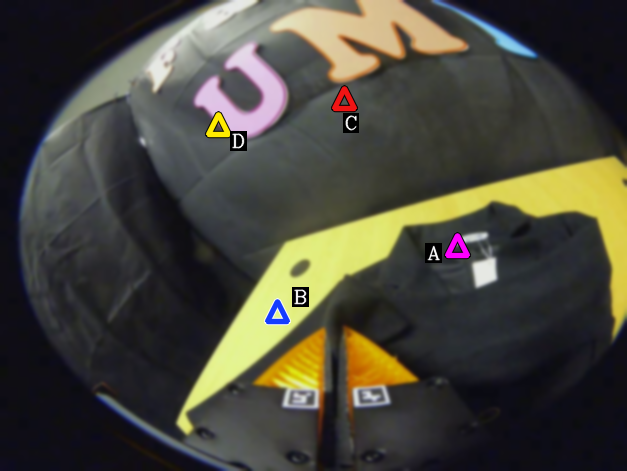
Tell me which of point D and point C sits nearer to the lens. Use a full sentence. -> Checking point D against point C, the one with less depth is point C.
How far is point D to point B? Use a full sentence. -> Taking depth into account, point D and point B are 57.0cm apart.
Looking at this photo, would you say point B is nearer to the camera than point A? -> nope
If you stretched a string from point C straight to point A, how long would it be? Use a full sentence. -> The distance from point C to point A is 38.4cm.
